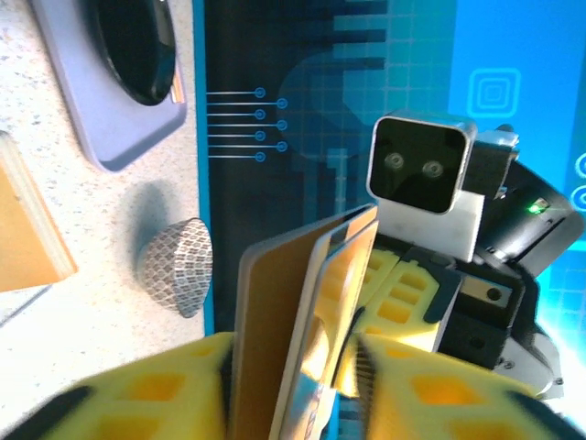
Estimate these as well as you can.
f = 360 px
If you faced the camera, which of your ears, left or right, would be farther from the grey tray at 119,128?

left

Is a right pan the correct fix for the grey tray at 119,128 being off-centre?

no

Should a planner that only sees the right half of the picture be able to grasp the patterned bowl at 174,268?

no

